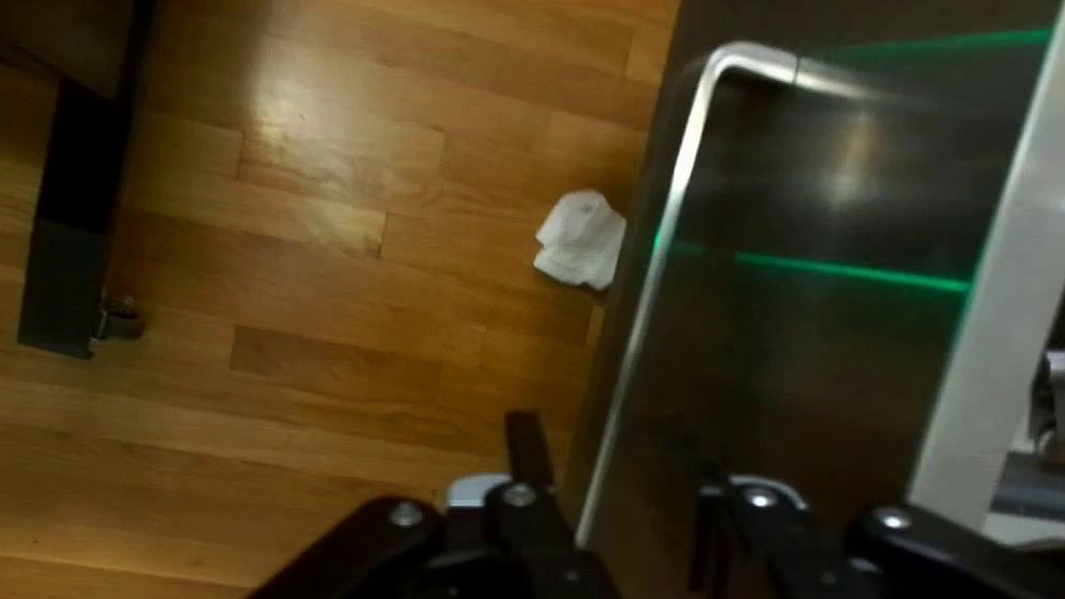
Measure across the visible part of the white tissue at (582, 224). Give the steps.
Actual size ~ 12.1 cm
Opposite edges: (567, 284), (591, 191)
Size in the image = sqrt((591 - 567)**2 + (284 - 191)**2) = 96 px
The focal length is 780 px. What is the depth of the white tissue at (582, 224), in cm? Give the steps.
Distance from the camera = focal length * actual size / size in the image = 780 * 12.1 / 96 = 98.3 cm
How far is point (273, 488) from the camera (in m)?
1.015
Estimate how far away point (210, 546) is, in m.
1.017
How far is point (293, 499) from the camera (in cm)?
102.2
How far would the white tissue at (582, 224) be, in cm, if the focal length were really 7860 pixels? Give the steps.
Distance from the camera = focal length * actual size / size in the image = 7860 * 12.1 / 96 = 990.7 cm
